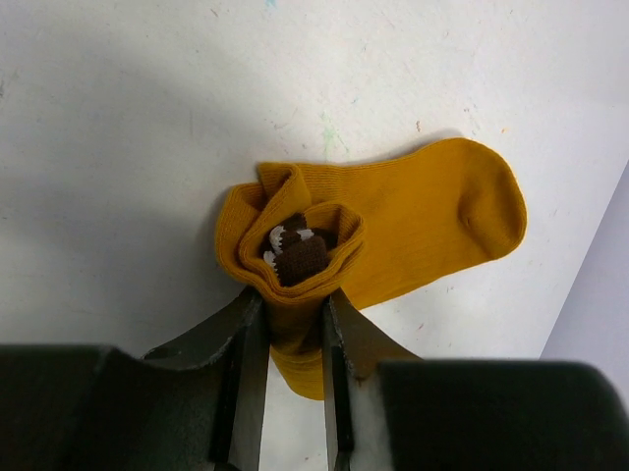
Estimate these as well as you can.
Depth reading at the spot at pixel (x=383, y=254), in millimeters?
194
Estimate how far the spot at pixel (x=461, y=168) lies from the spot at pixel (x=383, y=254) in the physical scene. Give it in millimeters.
67
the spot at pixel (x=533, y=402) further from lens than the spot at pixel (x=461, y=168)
No
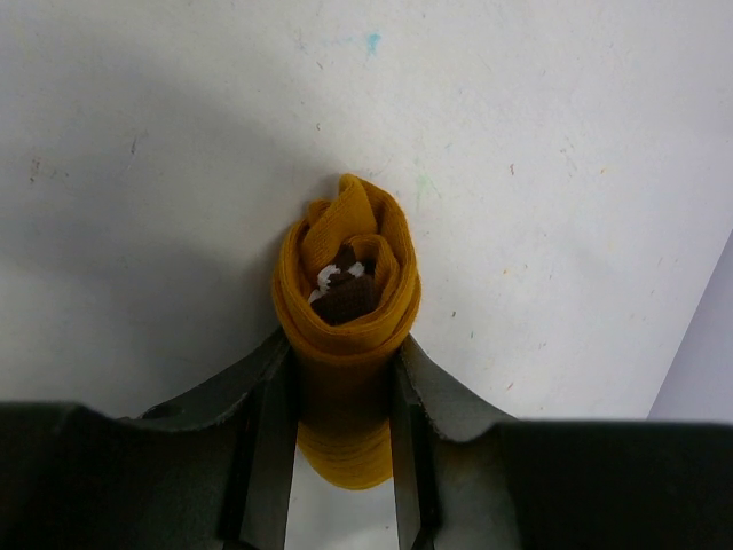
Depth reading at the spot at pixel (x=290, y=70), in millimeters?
126
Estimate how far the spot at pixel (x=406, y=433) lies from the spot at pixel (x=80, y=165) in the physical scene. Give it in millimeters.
93
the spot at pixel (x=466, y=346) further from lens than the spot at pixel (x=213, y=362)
Yes
